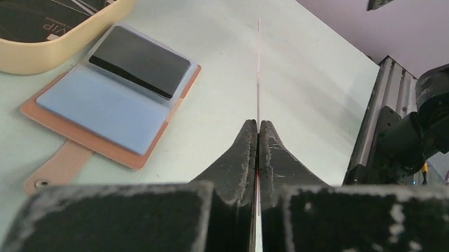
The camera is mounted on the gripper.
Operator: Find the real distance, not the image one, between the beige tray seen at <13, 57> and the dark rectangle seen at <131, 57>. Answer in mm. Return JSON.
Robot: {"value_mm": 95}
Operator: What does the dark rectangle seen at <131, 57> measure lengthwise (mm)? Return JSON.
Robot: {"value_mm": 87}
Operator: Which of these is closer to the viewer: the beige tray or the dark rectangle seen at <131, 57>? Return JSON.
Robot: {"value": "beige tray"}
